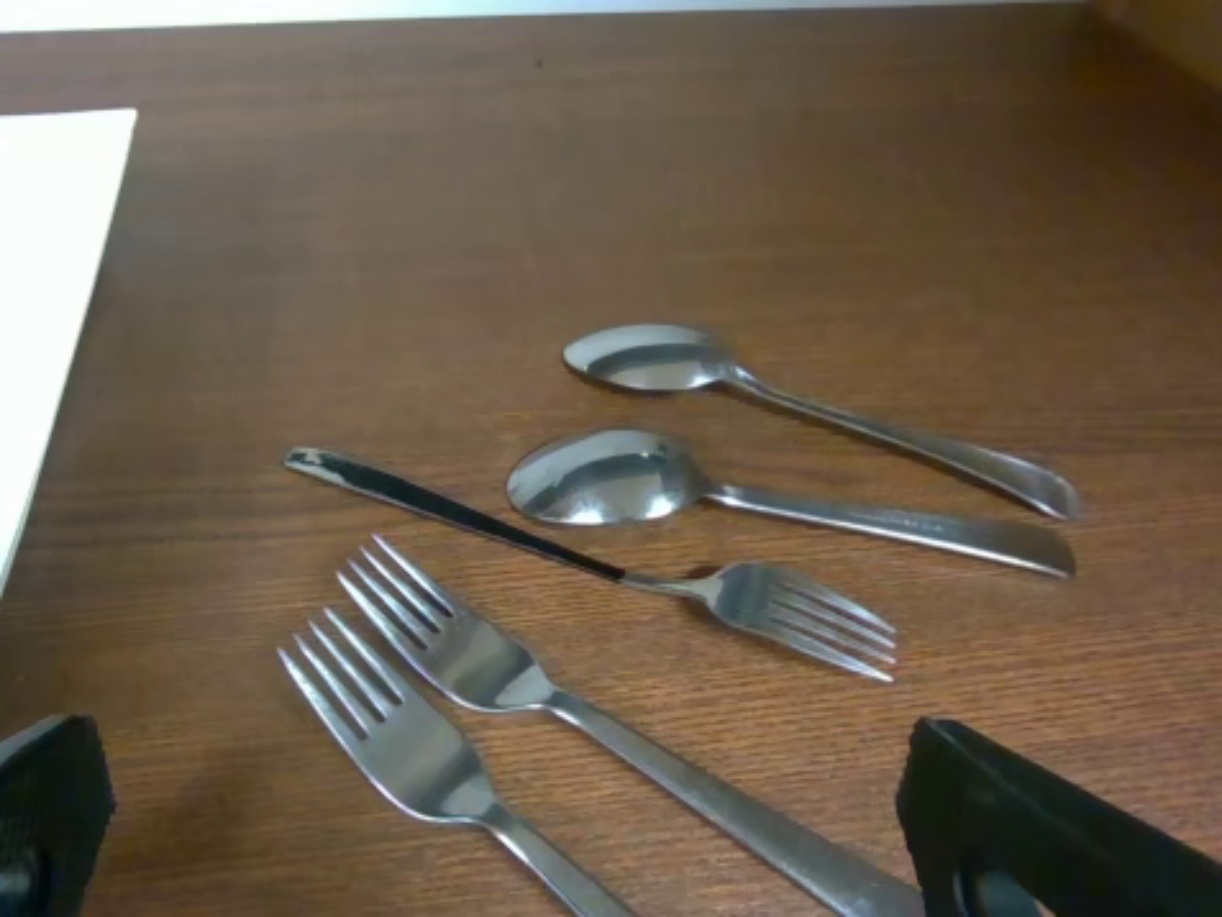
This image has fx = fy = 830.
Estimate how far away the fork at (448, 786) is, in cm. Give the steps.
Real span ≈ 2.2 cm
Edges: (418, 817), (478, 757)
Span in pixels = sqrt((478 - 418)^2 + (817 - 757)^2) = 85 px
Depth = focal length * real span / span in pixels = 830 * 2.2 / 85 = 21.5 cm
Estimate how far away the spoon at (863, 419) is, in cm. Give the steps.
Real span ≈ 18.3 cm
Edges: (584, 336), (1063, 479)
Span in pixels = sqrt((1063 - 584)^2 + (479 - 336)^2) = 500 px
Depth = focal length * real span / span in pixels = 830 * 18.3 / 500 = 30.4 cm
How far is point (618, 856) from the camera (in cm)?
20.9
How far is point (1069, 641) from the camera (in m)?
0.253
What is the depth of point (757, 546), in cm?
27.4
